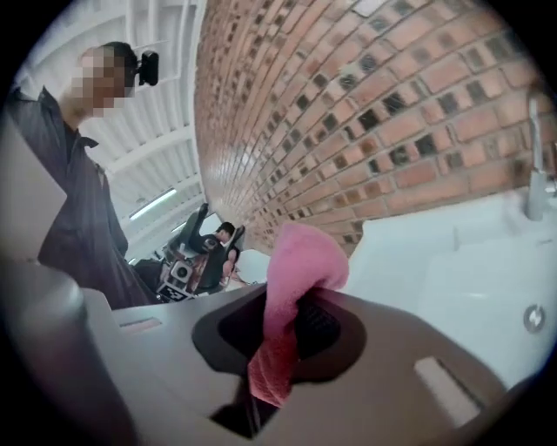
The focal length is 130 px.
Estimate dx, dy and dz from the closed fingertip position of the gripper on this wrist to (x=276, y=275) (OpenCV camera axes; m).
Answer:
(0.005, -0.013, -0.017)

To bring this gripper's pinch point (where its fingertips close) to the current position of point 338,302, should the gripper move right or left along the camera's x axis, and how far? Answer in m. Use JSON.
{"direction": "right", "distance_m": 0.042}

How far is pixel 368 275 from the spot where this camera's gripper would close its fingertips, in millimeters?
314

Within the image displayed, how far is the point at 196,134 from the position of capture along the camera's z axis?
4.644 ft

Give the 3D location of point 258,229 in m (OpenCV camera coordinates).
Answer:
(-0.223, 0.111, 1.406)

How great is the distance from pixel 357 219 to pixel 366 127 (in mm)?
316

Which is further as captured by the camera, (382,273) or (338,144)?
(338,144)

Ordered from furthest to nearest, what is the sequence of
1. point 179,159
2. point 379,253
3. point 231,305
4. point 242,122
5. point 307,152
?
point 179,159 → point 242,122 → point 307,152 → point 379,253 → point 231,305

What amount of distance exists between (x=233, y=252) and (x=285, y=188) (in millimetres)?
521

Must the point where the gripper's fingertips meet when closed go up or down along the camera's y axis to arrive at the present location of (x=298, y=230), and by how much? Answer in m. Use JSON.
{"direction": "up", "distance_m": 0.045}

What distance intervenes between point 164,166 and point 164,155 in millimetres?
352

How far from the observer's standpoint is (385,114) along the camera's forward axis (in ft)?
0.724

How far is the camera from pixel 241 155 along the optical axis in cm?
84.7

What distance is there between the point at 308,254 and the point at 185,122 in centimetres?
262.7

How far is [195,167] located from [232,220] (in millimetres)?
1894

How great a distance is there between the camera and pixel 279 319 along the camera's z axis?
0.083 metres

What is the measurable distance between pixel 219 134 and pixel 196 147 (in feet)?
4.118

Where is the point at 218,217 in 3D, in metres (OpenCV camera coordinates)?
(-1.575, -0.047, 3.246)

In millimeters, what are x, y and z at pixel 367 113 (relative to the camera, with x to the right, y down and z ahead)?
(228, -273, 250)

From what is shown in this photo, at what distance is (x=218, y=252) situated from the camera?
244 mm

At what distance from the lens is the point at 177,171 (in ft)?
8.174

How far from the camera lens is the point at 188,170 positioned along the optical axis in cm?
273.8

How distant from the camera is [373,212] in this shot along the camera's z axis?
1.291 ft

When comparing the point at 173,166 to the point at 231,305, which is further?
the point at 173,166

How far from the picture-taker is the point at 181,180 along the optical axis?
9.591 ft

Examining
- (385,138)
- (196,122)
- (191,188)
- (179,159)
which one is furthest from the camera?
(191,188)
